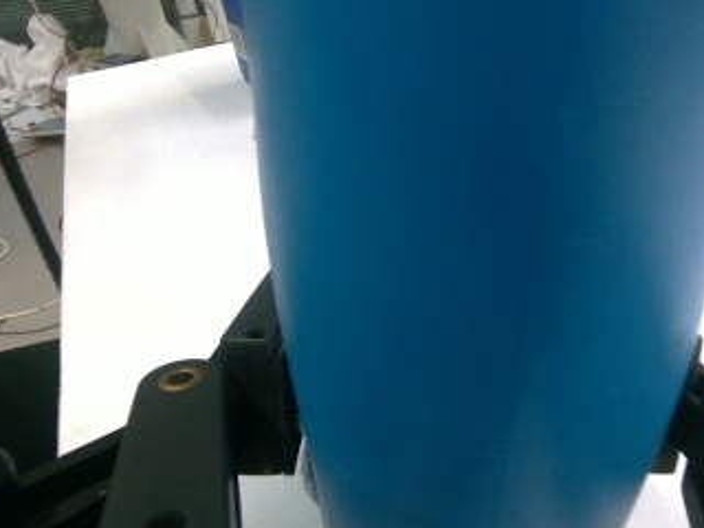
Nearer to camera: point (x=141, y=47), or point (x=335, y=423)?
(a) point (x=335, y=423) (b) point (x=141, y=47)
a

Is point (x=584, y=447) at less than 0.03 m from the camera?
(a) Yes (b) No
b

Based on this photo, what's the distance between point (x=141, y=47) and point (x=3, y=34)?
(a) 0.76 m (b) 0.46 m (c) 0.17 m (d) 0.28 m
a

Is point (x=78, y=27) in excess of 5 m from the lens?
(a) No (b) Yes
a

